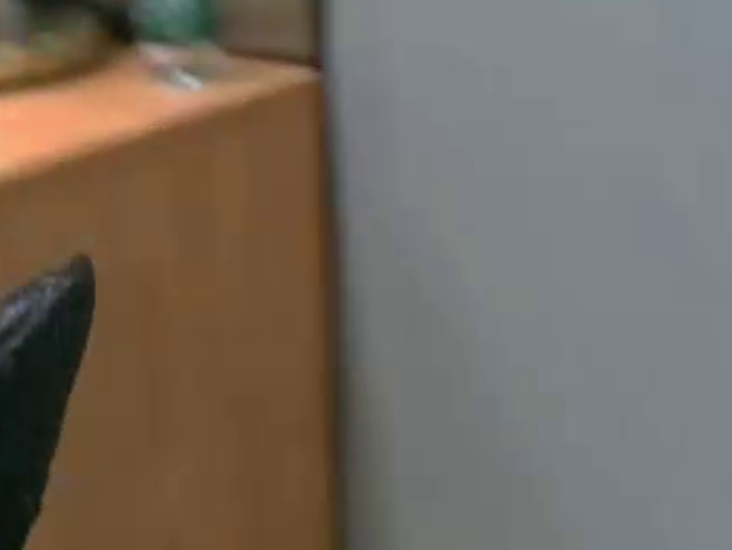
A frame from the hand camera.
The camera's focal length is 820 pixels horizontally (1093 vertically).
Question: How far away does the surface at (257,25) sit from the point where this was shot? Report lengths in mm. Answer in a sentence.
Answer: The depth at the surface at (257,25) is 691mm.

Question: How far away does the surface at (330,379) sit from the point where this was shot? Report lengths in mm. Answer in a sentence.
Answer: The depth at the surface at (330,379) is 719mm.

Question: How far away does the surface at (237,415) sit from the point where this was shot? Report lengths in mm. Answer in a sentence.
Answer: The depth at the surface at (237,415) is 619mm.

